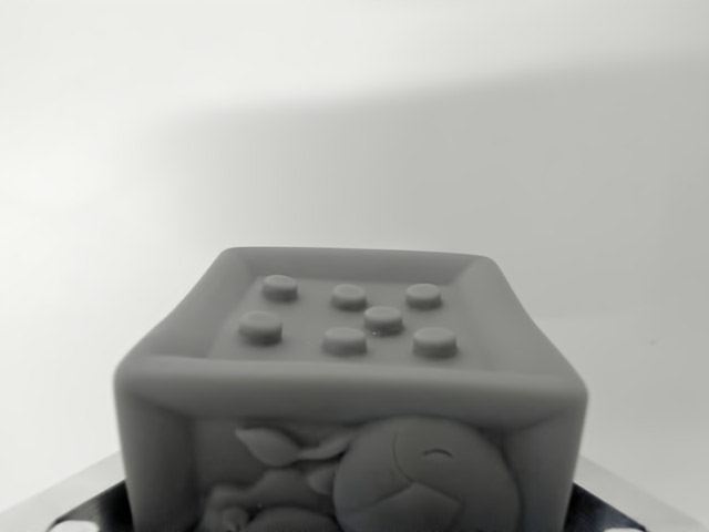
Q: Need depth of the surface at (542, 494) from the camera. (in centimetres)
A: 7.7 centimetres.
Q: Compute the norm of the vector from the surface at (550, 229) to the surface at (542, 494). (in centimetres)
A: It comes to 11.2 centimetres.
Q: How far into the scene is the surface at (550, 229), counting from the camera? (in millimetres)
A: Somewhere near 175 millimetres.
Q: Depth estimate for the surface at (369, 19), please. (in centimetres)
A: The surface at (369, 19) sits about 15.8 centimetres away.
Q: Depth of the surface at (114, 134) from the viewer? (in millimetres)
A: About 167 millimetres.
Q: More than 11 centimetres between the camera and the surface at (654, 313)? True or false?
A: True
